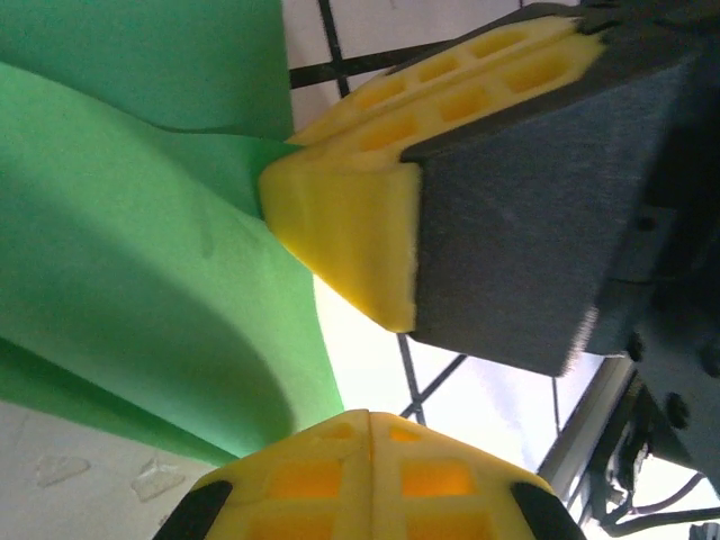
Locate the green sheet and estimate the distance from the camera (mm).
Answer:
(146,259), 79 mm

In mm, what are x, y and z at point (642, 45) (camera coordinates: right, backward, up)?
(39, -60, 31)

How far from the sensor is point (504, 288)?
74 mm

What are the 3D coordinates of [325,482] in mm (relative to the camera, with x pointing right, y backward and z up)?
(-5, -72, -34)

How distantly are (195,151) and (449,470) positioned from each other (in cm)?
7.1

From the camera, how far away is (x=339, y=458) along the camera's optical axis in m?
0.07

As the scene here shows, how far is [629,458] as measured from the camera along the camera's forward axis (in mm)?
319

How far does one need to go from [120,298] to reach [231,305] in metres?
0.02

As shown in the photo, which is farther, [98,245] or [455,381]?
[455,381]

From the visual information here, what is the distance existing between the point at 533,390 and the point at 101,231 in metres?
0.20

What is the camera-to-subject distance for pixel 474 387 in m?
0.17

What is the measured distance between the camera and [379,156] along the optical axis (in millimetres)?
68

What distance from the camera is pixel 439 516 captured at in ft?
0.19

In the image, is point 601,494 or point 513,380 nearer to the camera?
point 513,380

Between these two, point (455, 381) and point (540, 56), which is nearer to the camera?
point (540, 56)

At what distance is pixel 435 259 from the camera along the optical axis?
71 millimetres

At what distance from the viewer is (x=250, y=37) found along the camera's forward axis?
0.288ft
